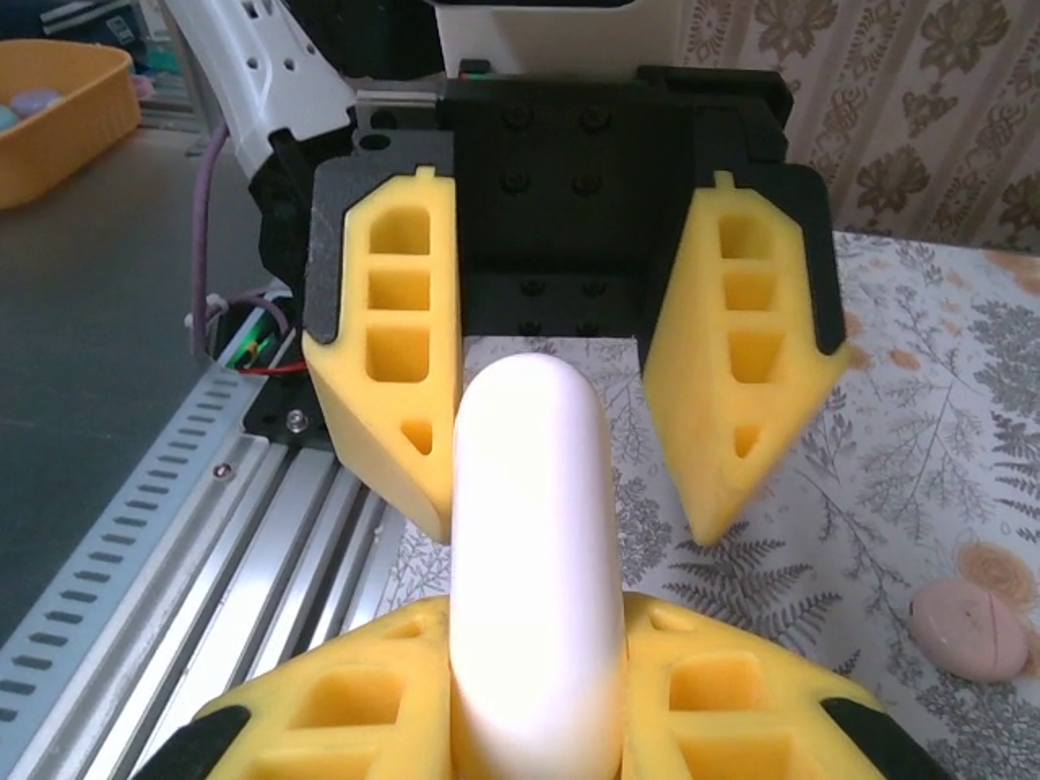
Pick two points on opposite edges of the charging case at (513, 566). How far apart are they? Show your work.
Real size ≈ 2.0 cm
Endpoints: (452, 566), (619, 566)
Size in pixels = 619 - 452 = 167 px
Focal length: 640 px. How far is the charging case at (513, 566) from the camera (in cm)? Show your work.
Distance from the camera = focal length * real size / size in pixels = 640 * 2.0 / 167 = 7.7 cm
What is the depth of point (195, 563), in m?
0.327
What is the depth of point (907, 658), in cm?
30.6
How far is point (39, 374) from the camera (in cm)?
41.6
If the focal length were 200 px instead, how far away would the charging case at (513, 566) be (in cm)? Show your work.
Distance from the camera = focal length * real size / size in pixels = 200 * 2.0 / 167 = 2.4 cm
